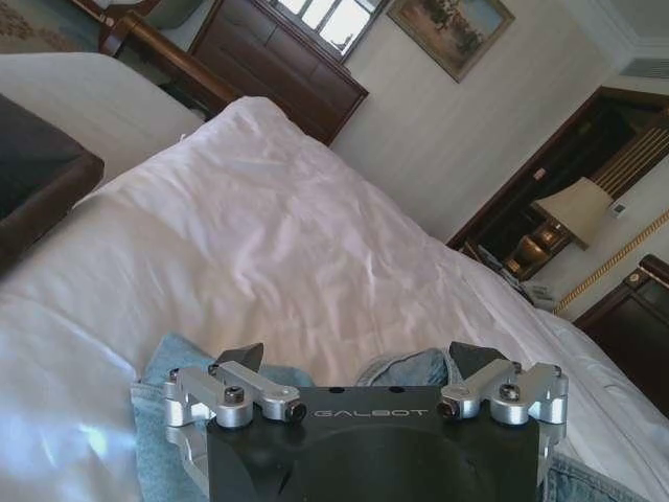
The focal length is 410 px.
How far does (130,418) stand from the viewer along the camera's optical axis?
298 millimetres

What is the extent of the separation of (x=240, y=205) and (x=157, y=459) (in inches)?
18.60

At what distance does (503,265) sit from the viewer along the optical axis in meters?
2.678

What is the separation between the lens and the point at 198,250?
52.7cm

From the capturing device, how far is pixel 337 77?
2821mm

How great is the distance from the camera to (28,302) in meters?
0.294

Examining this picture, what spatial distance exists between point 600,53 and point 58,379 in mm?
4126

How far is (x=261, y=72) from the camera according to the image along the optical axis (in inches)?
109.15

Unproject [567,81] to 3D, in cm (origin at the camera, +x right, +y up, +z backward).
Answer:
(188.3, 143.1, -333.3)

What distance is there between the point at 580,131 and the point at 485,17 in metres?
1.206

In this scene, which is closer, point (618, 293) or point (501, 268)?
point (618, 293)

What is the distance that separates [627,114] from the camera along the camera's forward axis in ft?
10.032

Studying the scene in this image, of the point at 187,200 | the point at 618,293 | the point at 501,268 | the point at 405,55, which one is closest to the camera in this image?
the point at 187,200

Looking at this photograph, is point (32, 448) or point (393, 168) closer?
point (32, 448)

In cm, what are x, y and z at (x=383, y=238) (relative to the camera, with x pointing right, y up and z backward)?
(13.2, 4.9, -116.2)

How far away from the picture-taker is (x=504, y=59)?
3.239 metres

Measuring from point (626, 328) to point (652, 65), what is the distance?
215.4 cm

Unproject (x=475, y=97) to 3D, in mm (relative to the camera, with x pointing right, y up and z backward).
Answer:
(1139, 1302, -3365)

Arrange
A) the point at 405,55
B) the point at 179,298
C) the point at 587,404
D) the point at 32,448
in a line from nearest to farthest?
the point at 32,448, the point at 179,298, the point at 587,404, the point at 405,55

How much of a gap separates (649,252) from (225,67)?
109.61 inches

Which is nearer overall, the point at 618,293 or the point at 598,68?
the point at 618,293

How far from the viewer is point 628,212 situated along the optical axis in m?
2.441

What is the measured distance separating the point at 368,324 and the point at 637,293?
2.021m
